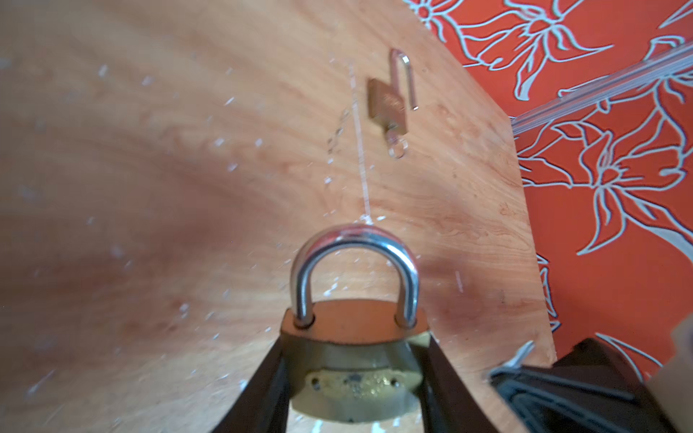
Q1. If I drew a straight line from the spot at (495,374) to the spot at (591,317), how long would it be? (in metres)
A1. Approximately 0.591 metres.

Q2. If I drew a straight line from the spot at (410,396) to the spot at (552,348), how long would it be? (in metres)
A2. Approximately 0.628 metres.

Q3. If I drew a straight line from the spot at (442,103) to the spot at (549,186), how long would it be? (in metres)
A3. Approximately 0.458 metres.

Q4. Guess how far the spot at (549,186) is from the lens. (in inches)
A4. 25.6 inches or so.

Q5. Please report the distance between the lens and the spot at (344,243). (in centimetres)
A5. Looks like 6.6 centimetres.

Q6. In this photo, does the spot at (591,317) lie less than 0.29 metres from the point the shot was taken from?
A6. No

